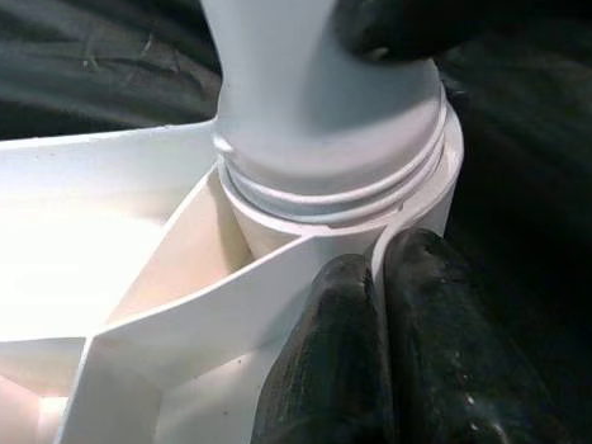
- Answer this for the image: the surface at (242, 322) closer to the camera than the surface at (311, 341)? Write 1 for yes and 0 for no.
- 0
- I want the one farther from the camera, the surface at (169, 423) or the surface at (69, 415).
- the surface at (169, 423)
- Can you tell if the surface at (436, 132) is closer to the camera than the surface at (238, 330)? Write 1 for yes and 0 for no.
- 1
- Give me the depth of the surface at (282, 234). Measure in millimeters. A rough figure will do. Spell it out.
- one hundred two millimetres
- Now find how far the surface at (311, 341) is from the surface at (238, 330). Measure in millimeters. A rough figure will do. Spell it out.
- fifty-eight millimetres
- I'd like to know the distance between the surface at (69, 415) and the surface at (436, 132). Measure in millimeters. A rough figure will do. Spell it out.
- ninety-five millimetres
